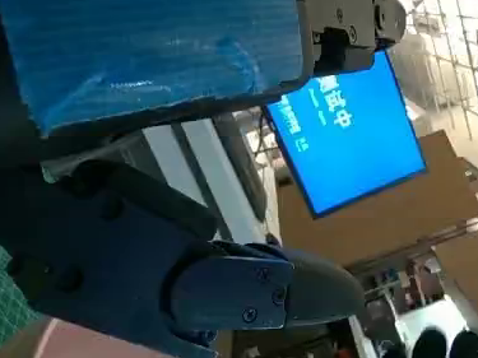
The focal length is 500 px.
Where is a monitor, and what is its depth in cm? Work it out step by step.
Position in the image: (346, 135)
Edge pixels: (287, 160), (405, 109)
Span in the image = √((405 - 287)² + (160 - 109)²) = 129 px
Physical span ≈ 33.4 cm
Depth = focal length × physical span / span in the image = 500 × 33.4 / 129 = 129.5 cm
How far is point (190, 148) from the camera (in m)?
1.024
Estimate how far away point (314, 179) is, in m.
1.304
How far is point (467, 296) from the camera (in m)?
2.943
